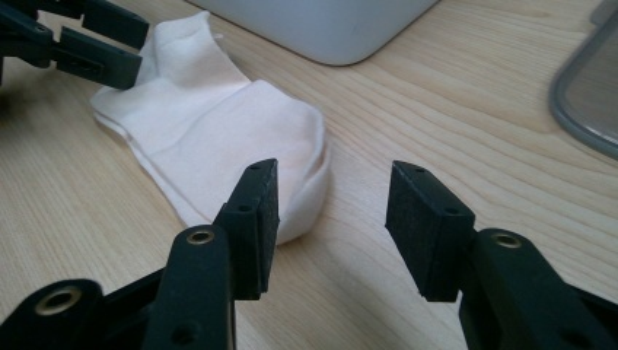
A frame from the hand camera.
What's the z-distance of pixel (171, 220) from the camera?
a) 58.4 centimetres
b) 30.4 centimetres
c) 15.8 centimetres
c)

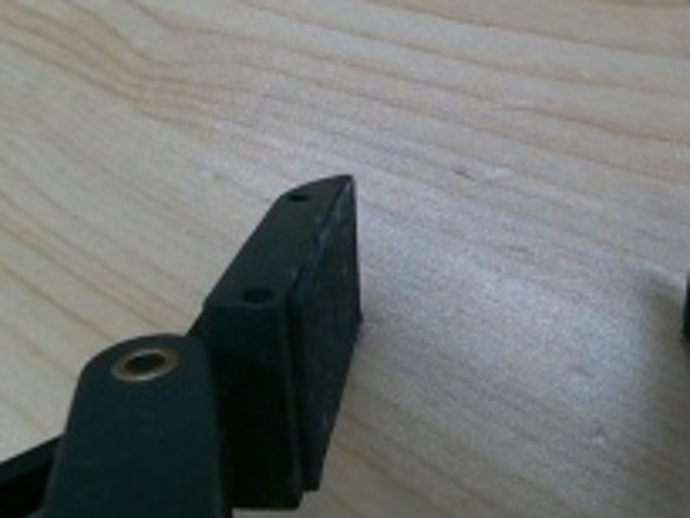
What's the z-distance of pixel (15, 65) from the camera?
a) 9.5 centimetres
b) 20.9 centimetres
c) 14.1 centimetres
c)

